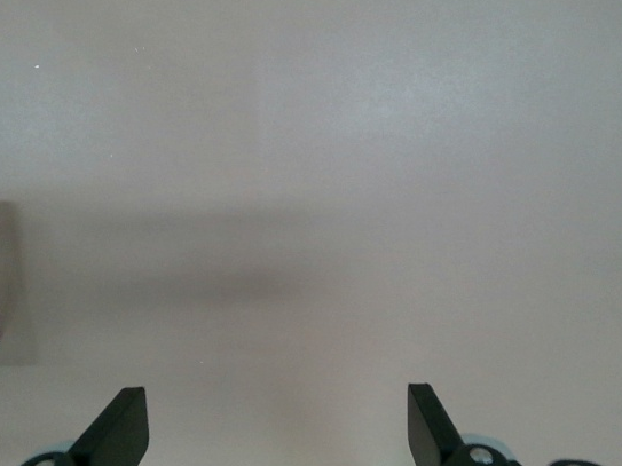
From where the picture was taken, pixel x=612, y=184 is about five hundred eighty-three millimetres away.
The distance separating pixel x=165, y=48 and pixel x=505, y=275 is roughly five hundred fifty millimetres.
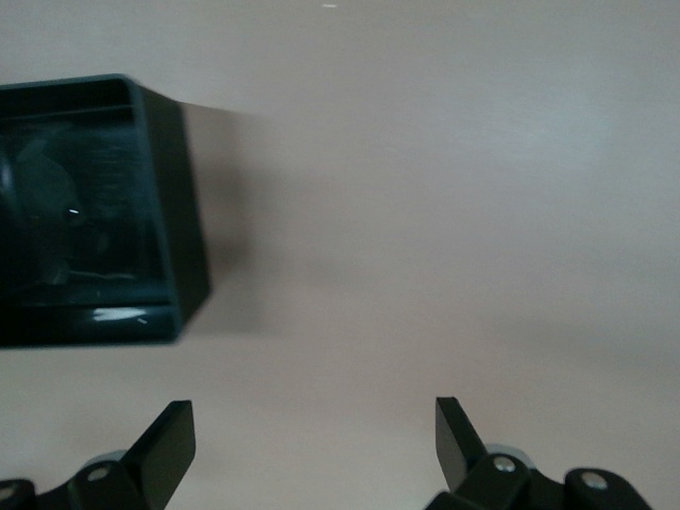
From where the picture was taken, pixel x=572, y=179 is about four hundred fourteen millimetres away.
The distance separating pixel x=311, y=445 and pixel x=209, y=334 is roughly one hundred ninety-four millimetres.
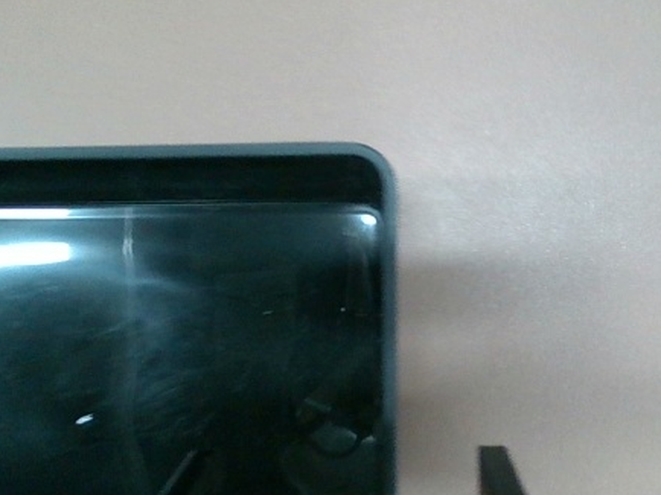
From where the picture was taken, pixel x=32, y=230 is about two hundred ninety-one millimetres away.
The distance separating pixel x=32, y=230 and pixel x=89, y=61 is roughly ninety-two millimetres.
